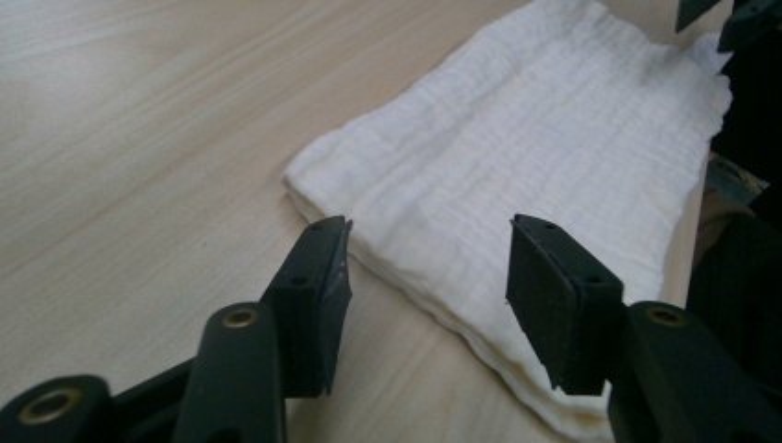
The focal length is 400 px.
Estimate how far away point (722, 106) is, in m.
0.27
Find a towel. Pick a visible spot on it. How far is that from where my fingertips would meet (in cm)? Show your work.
Where the fingertips would meet: pixel (425, 248), depth ≈ 11.4 cm
Towel: pixel (537, 185), depth ≈ 17.7 cm
Ahead = object depth - fingertip depth = 17.7 - 11.4 = 6.3 cm
Right of the fingertips ≈ 5.5 cm
Down from the fingertips ≈ -2.3 cm
Distance = sqrt(ahead^2 + right^2 + down^2) = sqrt(6.3^2 + 5.5^2 + (-2.3)^2) = 8.7 cm
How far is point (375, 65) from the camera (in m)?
0.20
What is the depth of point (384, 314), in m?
0.14
